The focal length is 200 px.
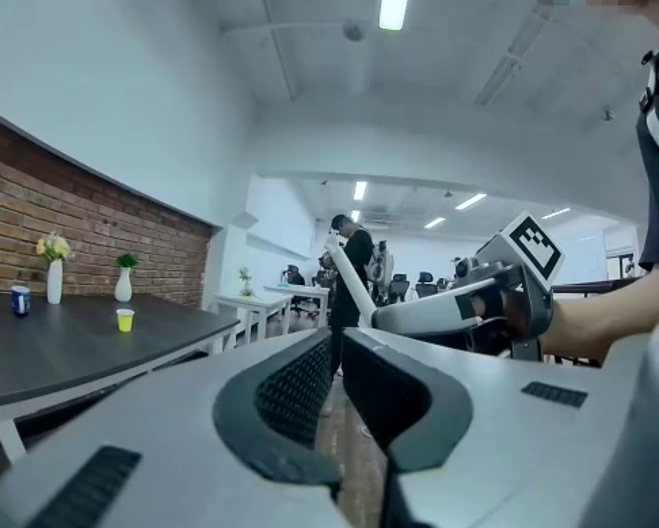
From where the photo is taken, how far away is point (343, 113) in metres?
2.033

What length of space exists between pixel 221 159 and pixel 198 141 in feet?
1.281

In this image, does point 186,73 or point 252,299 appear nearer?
point 186,73

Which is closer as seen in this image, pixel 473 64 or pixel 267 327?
pixel 473 64

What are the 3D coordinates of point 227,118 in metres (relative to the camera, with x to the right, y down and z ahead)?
(-1.070, -1.435, 1.641)

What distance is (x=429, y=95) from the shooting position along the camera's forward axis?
1.936 m

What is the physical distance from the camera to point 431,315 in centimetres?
15.0

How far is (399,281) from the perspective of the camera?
14.488ft

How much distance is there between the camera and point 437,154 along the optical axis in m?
1.930

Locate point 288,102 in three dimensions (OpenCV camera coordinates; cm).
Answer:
(-55.7, -204.0, 210.2)

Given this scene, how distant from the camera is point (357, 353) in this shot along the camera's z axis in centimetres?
9.8

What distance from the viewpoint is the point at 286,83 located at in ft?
5.892

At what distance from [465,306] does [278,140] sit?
99.87 inches

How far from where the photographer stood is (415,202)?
4.536m

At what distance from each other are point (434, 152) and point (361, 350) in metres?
2.533

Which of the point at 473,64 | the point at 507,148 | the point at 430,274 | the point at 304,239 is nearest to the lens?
the point at 473,64

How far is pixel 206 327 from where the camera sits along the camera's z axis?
0.968m

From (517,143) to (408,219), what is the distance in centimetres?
317.7

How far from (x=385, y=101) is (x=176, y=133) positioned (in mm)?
2307

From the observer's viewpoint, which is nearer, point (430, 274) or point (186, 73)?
point (186, 73)

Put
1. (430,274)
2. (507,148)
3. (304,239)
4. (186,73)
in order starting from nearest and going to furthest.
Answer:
(186,73), (507,148), (430,274), (304,239)

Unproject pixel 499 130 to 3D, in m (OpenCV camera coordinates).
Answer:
(2.270, -1.678, 1.846)

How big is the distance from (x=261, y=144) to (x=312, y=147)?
0.639m
